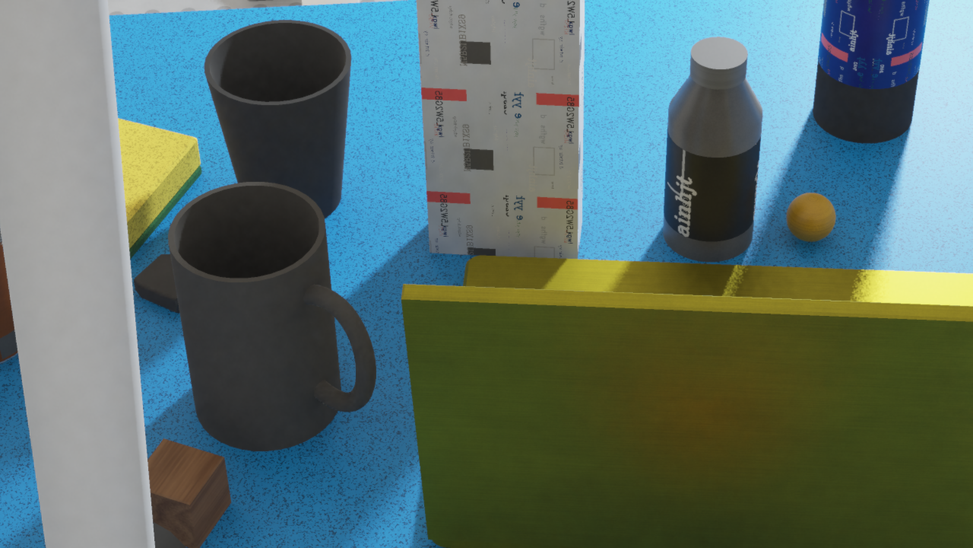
Seen from the camera, which is farther off, the mug at pixel [264, 321] or the ball at pixel [810, 217]?
Probably the ball.
Seen from the camera, which is farther off, the cup at pixel [286, 128] or the laptop at pixel [692, 406]?
Probably the cup.
Seen from the camera, which is farther off, the point at [718, 275] or the point at [115, 38]?
Probably the point at [115, 38].
